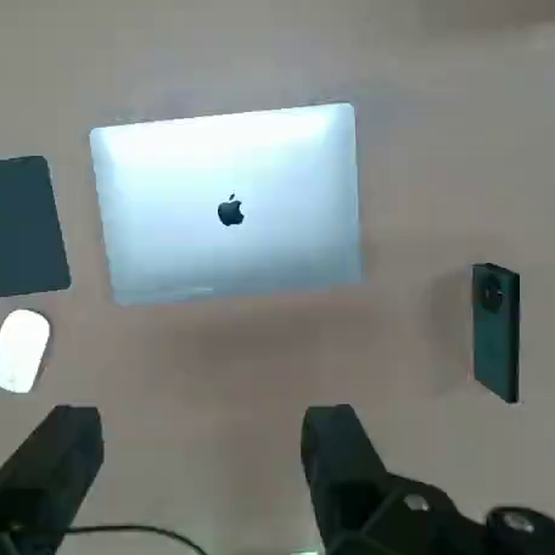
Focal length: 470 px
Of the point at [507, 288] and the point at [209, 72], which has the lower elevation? point at [209, 72]
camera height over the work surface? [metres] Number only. 0.572
